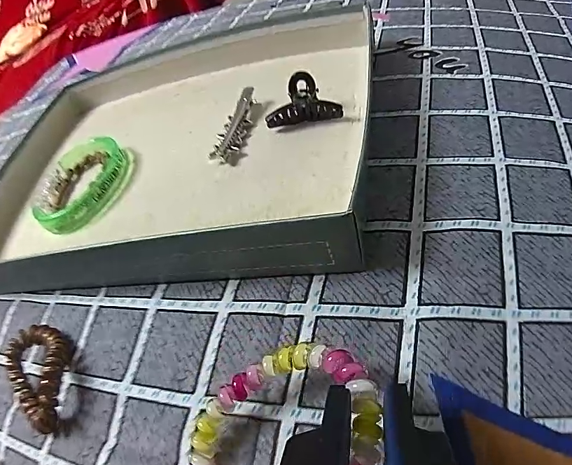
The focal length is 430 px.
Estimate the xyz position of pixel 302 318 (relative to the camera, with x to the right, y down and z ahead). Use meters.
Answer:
(0.006, 0.034, 0.169)

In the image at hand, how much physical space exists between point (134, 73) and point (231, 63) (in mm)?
92

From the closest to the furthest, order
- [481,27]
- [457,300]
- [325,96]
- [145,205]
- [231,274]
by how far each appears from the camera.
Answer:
1. [457,300]
2. [231,274]
3. [145,205]
4. [325,96]
5. [481,27]

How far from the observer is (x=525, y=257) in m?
0.158

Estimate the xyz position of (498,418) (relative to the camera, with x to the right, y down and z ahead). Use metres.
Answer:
(0.070, 0.062, 0.121)

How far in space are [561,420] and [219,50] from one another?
33.3cm

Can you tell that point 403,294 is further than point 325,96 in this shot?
No

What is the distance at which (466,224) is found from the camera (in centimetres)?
17.6

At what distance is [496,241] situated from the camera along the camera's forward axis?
6.54 inches

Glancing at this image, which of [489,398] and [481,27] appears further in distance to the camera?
[481,27]

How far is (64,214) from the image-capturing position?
0.249 meters

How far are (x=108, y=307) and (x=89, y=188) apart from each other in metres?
0.096

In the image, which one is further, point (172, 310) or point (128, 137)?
point (128, 137)

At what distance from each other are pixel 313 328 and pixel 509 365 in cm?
7.6

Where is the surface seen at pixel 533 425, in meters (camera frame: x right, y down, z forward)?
(0.081, 0.063, 0.116)

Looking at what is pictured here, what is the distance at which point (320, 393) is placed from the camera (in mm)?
147

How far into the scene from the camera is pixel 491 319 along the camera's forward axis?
14.5 centimetres

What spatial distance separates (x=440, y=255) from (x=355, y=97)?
5.16 inches

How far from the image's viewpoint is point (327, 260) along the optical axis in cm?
17.1

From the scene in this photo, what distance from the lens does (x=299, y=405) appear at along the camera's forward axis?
0.146 m

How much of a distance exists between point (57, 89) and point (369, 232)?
1.633 feet

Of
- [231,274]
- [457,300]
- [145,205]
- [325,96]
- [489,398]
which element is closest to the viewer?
[489,398]

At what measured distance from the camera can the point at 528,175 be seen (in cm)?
18.4
